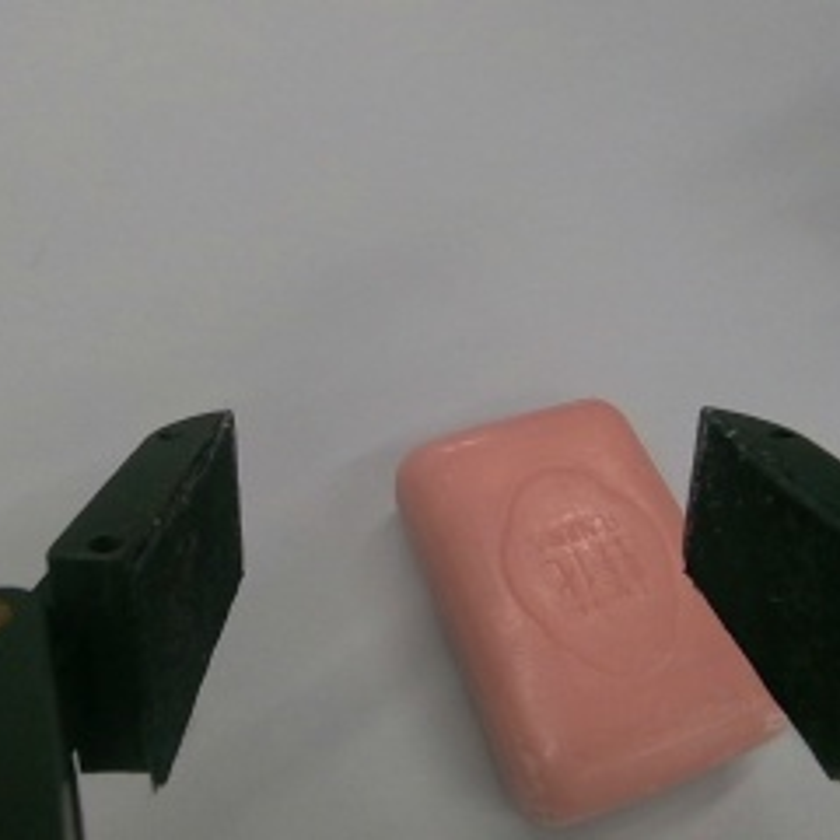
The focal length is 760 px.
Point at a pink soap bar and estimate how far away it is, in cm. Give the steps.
Pixel: (617, 694)
Endpoints: (483, 428), (663, 788)
Apparent size = √((663 − 483)² + (788 − 428)²) = 402 px
Actual size ≈ 7.5 cm
Depth = focal length × actual size / apparent size = 760 × 7.5 / 402 = 14.2 cm
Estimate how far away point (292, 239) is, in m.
0.228
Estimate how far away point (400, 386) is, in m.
0.201
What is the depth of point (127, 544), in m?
0.070
